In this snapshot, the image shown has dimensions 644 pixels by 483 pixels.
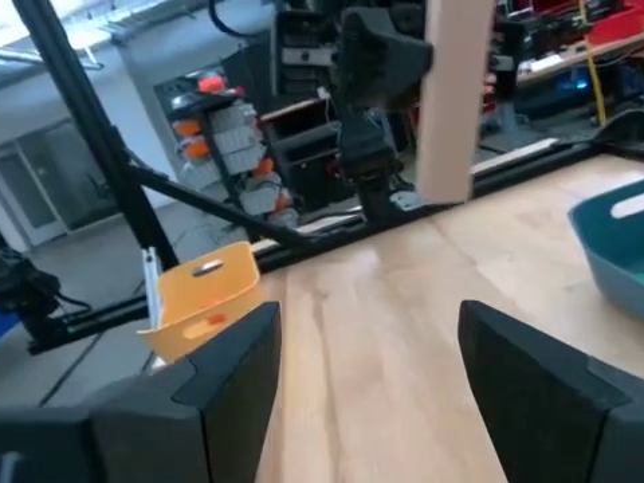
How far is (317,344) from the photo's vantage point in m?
0.464

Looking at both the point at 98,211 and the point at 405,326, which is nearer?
the point at 405,326

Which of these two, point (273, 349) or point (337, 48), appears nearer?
point (273, 349)

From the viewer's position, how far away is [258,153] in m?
2.786

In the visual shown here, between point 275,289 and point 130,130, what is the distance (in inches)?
208.85

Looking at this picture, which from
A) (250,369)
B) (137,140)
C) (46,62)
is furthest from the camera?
(137,140)

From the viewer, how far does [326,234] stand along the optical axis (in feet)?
2.301

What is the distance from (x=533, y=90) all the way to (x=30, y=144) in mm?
5295

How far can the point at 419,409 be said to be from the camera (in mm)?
330

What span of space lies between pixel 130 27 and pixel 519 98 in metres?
4.329

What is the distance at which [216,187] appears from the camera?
2.683m

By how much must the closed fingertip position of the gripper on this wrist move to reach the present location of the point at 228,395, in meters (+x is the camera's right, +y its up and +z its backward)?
(-0.026, -0.004, 0.044)

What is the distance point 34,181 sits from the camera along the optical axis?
16.743 feet

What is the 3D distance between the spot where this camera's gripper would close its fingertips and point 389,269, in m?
0.468

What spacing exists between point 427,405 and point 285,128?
3.671 metres

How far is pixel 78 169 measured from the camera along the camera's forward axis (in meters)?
5.232

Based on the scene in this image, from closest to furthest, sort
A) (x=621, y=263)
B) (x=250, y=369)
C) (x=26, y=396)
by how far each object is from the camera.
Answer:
(x=250, y=369), (x=621, y=263), (x=26, y=396)

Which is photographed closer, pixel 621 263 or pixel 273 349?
pixel 273 349

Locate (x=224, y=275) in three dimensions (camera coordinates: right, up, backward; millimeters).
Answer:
(-141, -50, -630)

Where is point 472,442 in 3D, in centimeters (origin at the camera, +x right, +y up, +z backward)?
(10.1, -13.5, -28.8)

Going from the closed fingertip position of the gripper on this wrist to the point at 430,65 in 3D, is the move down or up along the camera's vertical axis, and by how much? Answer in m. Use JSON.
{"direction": "up", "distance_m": 0.113}

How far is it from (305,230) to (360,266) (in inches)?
9.06

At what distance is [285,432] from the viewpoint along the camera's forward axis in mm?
358

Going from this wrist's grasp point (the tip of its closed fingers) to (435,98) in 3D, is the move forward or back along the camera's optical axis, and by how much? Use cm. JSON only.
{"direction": "forward", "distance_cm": 12.6}

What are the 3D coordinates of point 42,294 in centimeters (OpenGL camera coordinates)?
(-46.1, -8.7, -71.1)

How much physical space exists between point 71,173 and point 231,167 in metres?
3.538

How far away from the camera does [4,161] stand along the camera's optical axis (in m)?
5.046
